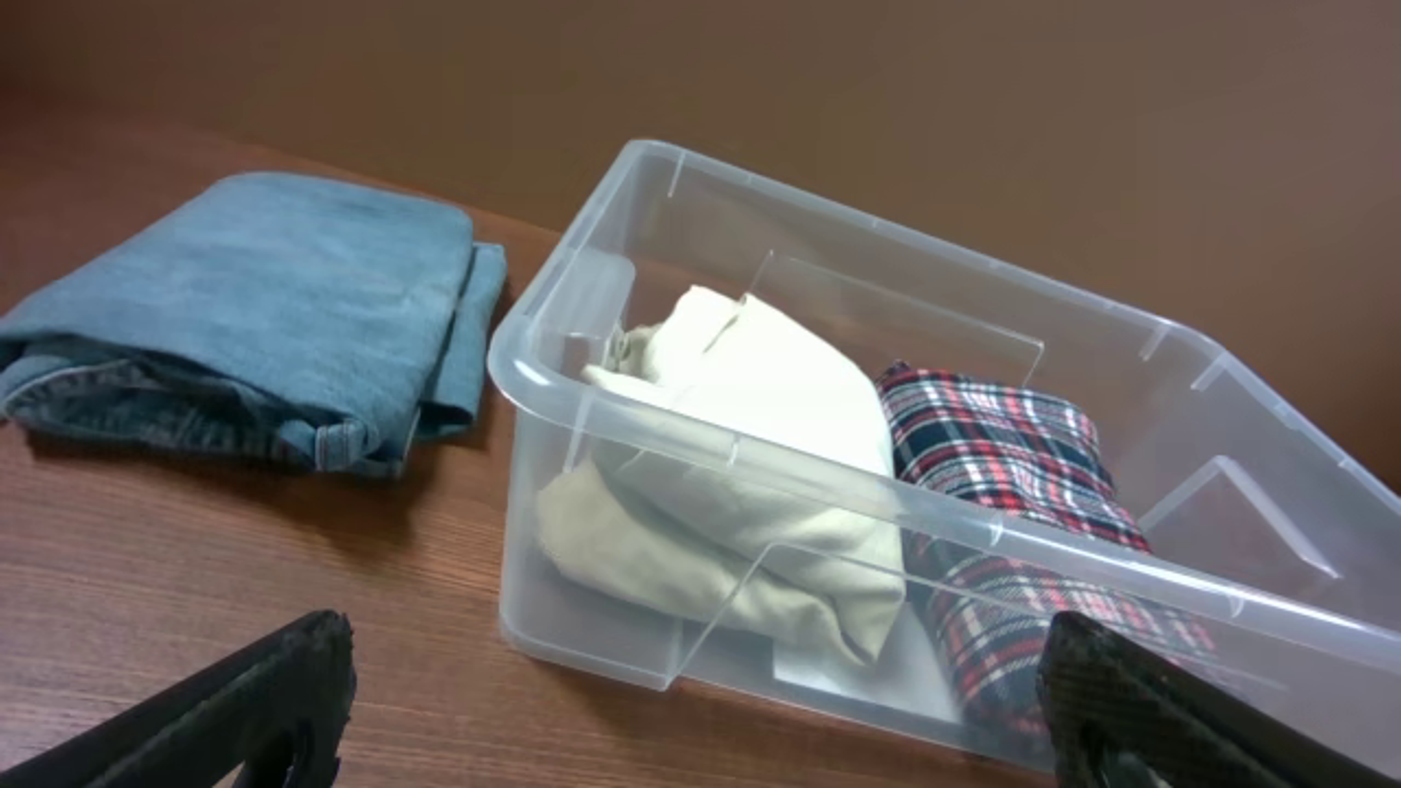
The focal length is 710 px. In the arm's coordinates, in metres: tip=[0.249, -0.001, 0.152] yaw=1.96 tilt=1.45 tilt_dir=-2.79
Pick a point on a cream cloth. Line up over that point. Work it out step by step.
Cream cloth: at (771, 384)
Spot straight below the gripper: below the picture
Gap right in the picture: about 0.066 m
Gap up in the picture: about 0.235 m
Picture right, in the arm's axes = (cos(yaw), sin(yaw)) = (cos(1.96), sin(1.96)) = (-0.379, 0.925)
Picture up, in the arm's axes = (-sin(yaw), cos(yaw)) = (-0.925, -0.379)
Move = gap right * picture right + gap up * picture up = 0.066 * (-0.379, 0.925) + 0.235 * (-0.925, -0.379) = (-0.242, -0.028) m
Target = tip + move = (0.249, -0.001) + (-0.242, -0.028) = (0.007, -0.029) m
Length of the move = sqrt((-0.242)^2 + (-0.028)^2) = 0.244 m
Lined up already (within 0.02 m)? 0.244 >= 0.02, so no
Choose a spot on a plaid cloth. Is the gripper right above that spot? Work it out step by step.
Plaid cloth: at (1003, 471)
Spot straight below the gripper: below the picture
Gap right in the picture: about 0.188 m
Gap up in the picture: about 0.214 m
Picture right, in the arm's axes = (cos(yaw), sin(yaw)) = (cos(1.96), sin(1.96)) = (-0.379, 0.925)
Picture up, in the arm's axes = (-sin(yaw), cos(yaw)) = (-0.925, -0.379)
Move = gap right * picture right + gap up * picture up = 0.188 * (-0.379, 0.925) + 0.214 * (-0.925, -0.379) = (-0.269, 0.093) m
Target = tip + move = (0.249, -0.001) + (-0.269, 0.093) = (-0.020, 0.092) m
Length of the move = sqrt((-0.269)^2 + 0.093^2) = 0.285 m
Lined up (within 0.02 m)? 0.285 >= 0.02, so no
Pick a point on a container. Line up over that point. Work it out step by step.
Container: at (740, 504)
Spot straight below the gripper: below the picture
Gap right in the picture: about 0.030 m
Gap up in the picture: about 0.097 m
Picture right, in the arm's axes = (cos(yaw), sin(yaw)) = (cos(1.96), sin(1.96)) = (-0.379, 0.925)
Picture up, in the arm's axes = (-sin(yaw), cos(yaw)) = (-0.925, -0.379)
Move = gap right * picture right + gap up * picture up = 0.030 * (-0.379, 0.925) + 0.097 * (-0.925, -0.379) = (-0.101, -0.009) m
Target = tip + move = (0.249, -0.001) + (-0.101, -0.009) = (0.148, -0.010) m
Length of the move = sqrt((-0.101)^2 + (-0.009)^2) = 0.101 m
Lined up already (within 0.02 m)? 0.101 >= 0.02, so no
